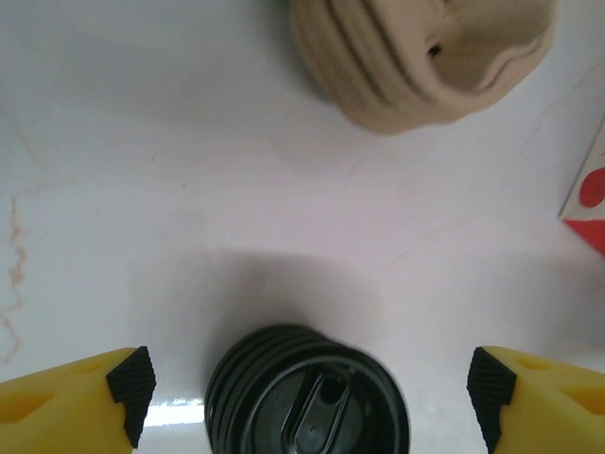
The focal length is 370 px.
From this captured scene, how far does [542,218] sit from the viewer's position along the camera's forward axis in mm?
305

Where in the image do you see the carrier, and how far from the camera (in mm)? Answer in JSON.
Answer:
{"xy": [416, 57], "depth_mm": 151}

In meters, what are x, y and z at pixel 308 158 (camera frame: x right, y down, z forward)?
(0.004, -0.044, 0.243)

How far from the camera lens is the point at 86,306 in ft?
0.665

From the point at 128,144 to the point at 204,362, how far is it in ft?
0.442

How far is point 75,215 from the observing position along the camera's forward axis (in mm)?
201

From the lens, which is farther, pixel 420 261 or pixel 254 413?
pixel 420 261

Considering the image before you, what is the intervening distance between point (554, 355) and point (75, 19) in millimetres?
417

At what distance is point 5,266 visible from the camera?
0.191 metres

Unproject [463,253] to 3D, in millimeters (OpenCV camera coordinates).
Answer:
(122, 21, 281)

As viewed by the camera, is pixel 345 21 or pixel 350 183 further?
pixel 350 183

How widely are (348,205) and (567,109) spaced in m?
0.224

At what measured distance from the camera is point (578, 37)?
0.320 meters

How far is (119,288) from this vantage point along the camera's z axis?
0.682 feet

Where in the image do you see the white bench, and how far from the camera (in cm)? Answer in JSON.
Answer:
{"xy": [142, 142], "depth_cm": 21.2}

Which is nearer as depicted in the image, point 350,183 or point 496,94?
point 496,94

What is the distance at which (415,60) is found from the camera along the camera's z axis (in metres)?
0.152

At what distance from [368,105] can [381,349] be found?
0.164 meters

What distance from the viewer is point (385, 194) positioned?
260mm
